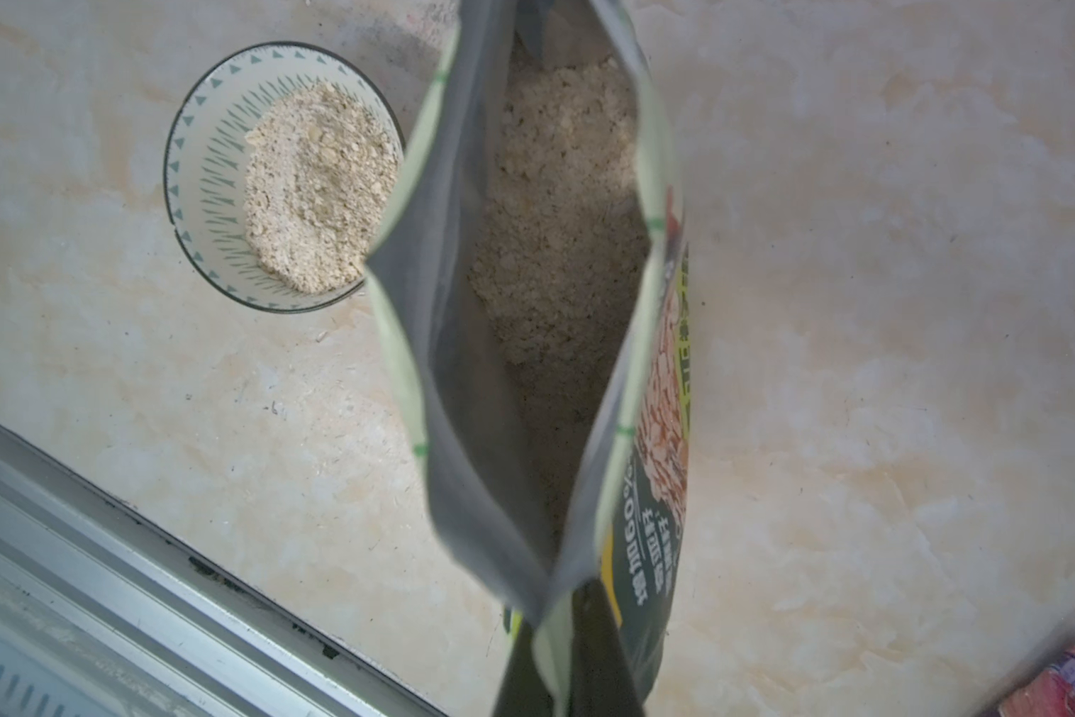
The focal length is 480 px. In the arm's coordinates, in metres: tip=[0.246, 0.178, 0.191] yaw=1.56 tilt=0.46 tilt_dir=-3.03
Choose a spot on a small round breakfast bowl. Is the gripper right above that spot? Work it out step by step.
Small round breakfast bowl: pixel (265, 71)
Where the gripper would land: (580, 587)
Gap right in the image ≈ -0.160 m
Gap up in the image ≈ 0.156 m
Image right, in the arm's axes = (cos(yaw), sin(yaw)) = (cos(1.56), sin(1.56)) = (0.011, 1.000)
Image up, in the arm's axes = (-sin(yaw), cos(yaw)) = (-1.000, 0.011)
Move = gap right × image right + gap up × image up = -0.160 × (0.011, 1.000) + 0.156 × (-1.000, 0.011) = (-0.158, -0.158) m
Target = tip + move = (0.246, 0.178) + (-0.158, -0.158) = (0.088, 0.020) m
Length of the move = √((-0.158)² + (-0.158)²) = 0.223 m
Lined up (within 0.02 m)? 0.223 ≥ 0.02, so no
